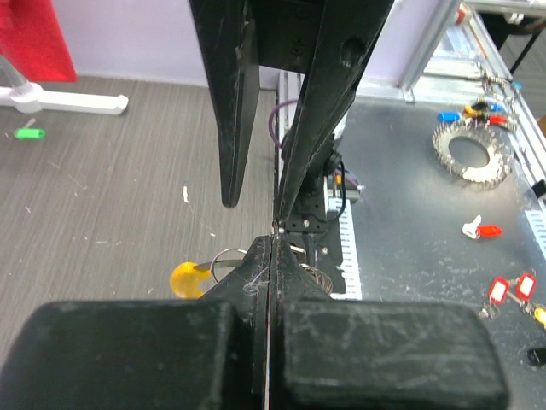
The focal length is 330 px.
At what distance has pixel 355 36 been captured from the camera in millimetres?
108

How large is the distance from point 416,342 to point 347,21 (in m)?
0.10

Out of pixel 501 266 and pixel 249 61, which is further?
pixel 501 266

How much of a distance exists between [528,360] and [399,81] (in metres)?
0.59

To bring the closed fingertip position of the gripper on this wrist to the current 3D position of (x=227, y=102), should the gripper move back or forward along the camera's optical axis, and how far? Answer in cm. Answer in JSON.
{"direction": "back", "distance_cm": 2.1}

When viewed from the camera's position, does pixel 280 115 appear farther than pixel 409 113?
No

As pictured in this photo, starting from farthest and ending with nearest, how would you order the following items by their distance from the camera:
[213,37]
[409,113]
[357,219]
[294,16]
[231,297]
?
[409,113], [357,219], [294,16], [213,37], [231,297]

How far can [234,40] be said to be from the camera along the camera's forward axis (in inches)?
4.56

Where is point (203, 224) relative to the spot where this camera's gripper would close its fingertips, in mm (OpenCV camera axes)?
(-111, 12, 394)

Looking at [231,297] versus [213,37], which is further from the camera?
[213,37]

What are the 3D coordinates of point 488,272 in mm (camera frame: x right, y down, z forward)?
(355, 108, 546)

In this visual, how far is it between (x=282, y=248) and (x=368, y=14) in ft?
0.28

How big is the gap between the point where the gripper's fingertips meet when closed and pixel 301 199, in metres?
0.43

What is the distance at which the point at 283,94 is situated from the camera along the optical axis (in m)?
0.72

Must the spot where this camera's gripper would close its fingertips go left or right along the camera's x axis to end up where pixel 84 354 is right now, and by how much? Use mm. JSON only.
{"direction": "left", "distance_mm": 16}

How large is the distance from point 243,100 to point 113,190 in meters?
0.50

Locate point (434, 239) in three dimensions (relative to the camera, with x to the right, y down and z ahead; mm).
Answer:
(276, 57, 569)

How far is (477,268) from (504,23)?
972 mm

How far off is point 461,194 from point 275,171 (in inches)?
13.93

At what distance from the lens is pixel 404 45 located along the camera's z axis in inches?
27.54

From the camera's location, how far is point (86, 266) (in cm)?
48.9

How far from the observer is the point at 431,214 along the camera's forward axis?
1.953 ft

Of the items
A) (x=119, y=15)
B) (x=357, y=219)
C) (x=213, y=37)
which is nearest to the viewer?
(x=213, y=37)

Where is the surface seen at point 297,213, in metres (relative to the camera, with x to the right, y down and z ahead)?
(0.040, 0.011, 0.558)

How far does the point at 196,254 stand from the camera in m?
0.52

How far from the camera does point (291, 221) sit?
1.802ft

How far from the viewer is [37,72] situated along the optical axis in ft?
1.63
